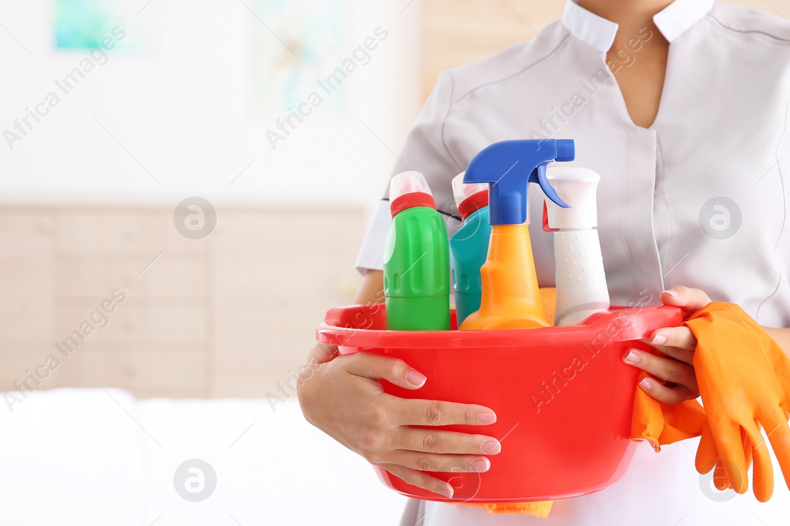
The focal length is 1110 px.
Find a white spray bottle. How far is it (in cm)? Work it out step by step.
Position in the image: (576, 246)
Edge pixels: (570, 169), (580, 322)
Size in the image = sqrt((580 - 570)^2 + (322 - 169)^2) = 153 px
Actual size: about 13.7 cm
Distance from the camera = focal length * actual size / size in the image = 1110 * 13.7 / 153 = 99.4 cm
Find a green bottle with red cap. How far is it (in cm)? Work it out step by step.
Position in the image: (416, 258)
Edge pixels: (412, 170), (421, 330)
Size in the image = sqrt((421 - 412)^2 + (330 - 170)^2) = 160 px
Actual size: about 14.4 cm
Distance from the camera = focal length * actual size / size in the image = 1110 * 14.4 / 160 = 99.9 cm
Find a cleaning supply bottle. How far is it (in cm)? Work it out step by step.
Position in the image: (512, 231)
Edge pixels: (502, 327), (523, 141)
Size in the image = sqrt((523 - 502)^2 + (327 - 141)^2) = 187 px
Actual size: about 16.5 cm
Distance from the camera = focal length * actual size / size in the image = 1110 * 16.5 / 187 = 97.9 cm
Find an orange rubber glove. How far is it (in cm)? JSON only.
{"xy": [752, 403], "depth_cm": 93.3}
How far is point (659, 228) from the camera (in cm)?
109.1
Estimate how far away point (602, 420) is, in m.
0.951
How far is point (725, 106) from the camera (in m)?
1.084
